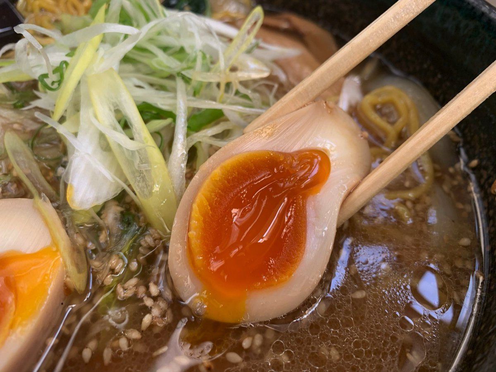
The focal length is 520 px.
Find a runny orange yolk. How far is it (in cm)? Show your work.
Location: (251, 224)
Endpoints: (206, 315), (292, 153)
Apparent size = √((292 - 206)² + (315 - 153)²) = 183 px
Real size ≈ 4.0 cm
Depth = focal length × real size / apparent size = 520 × 4.0 / 183 = 11.4 cm
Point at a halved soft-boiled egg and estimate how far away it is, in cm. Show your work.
Location: (267, 215)
Endpoints: (198, 308), (342, 111)
Apparent size = √((342 - 198)² + (308 - 111)²) = 244 px
Real size ≈ 5.4 cm
Depth = focal length × real size / apparent size = 520 × 5.4 / 244 = 11.5 cm
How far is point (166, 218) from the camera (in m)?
0.125
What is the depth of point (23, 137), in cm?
13.5
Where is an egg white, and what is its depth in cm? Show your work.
Location: (319, 205)
Endpoints: (218, 320), (345, 114)
Apparent size = √((345 - 218)² + (320 - 114)²) = 242 px
Real size ≈ 5.5 cm
Depth = focal length × real size / apparent size = 520 × 5.5 / 242 = 11.8 cm
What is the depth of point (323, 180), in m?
0.119
